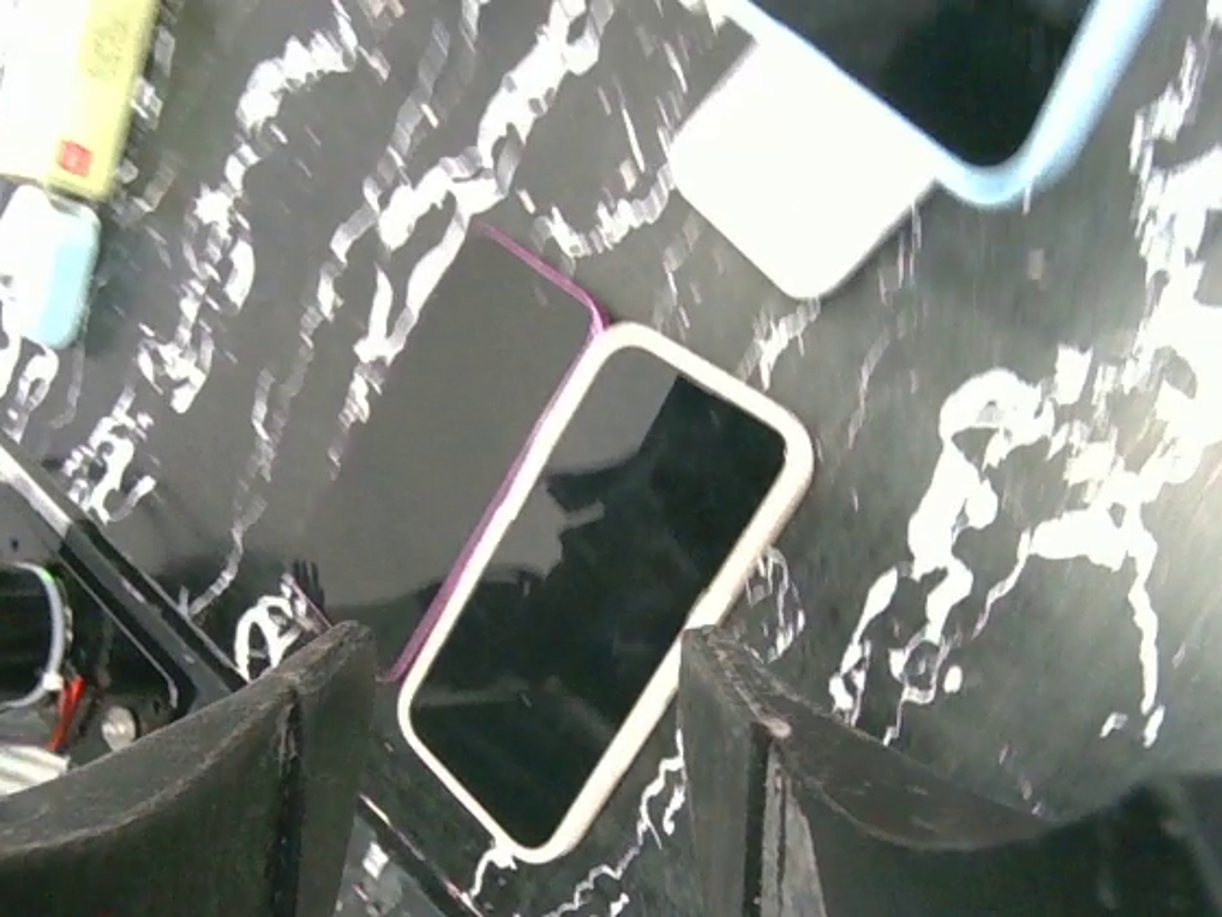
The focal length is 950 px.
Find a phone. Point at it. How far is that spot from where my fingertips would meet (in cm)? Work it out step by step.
Where the fingertips would meet: pixel (521, 646), depth: about 14.9 cm
Phone: pixel (649, 503), depth: about 27.0 cm
Forward = object depth - fingertip depth = 27.0 - 14.9 = 12.1 cm
Right of the fingertips: about 3.0 cm
Down from the fingertips: about -2.6 cm
Total distance = sqrt(forward^2 + right^2 + down^2) = sqrt(12.1^2 + 3.0^2 + (-2.6)^2) = 12.7 cm
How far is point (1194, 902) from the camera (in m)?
0.034
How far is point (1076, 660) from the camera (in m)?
0.219
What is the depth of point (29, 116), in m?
0.427
